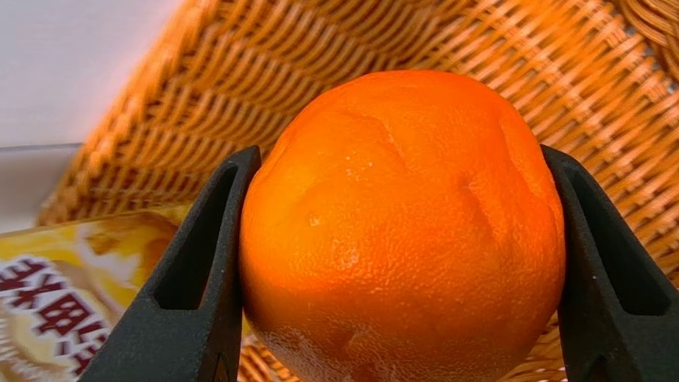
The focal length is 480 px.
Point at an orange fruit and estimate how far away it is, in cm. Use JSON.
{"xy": [403, 244], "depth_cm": 7.6}
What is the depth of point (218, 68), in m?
0.18
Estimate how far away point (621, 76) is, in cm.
16.9
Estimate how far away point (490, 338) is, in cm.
8.1
